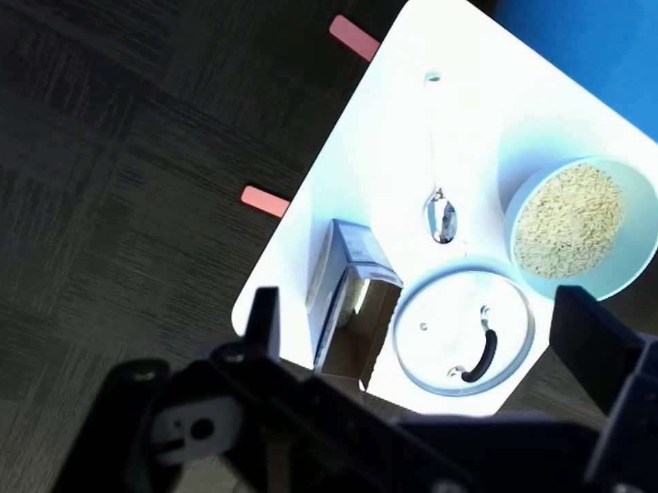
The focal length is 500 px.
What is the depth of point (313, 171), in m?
0.511
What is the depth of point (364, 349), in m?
0.420
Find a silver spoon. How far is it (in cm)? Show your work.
Location: (441, 218)
Opposite edges: (425, 78), (444, 243)
Size in pixels = √((444 − 425)² + (243 − 78)²) = 166 px
Actual size ≈ 17.0 cm
Depth = focal length × actual size ÷ size in pixels = 500 × 17.0 ÷ 166 = 51.2 cm
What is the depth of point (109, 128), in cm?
107.0
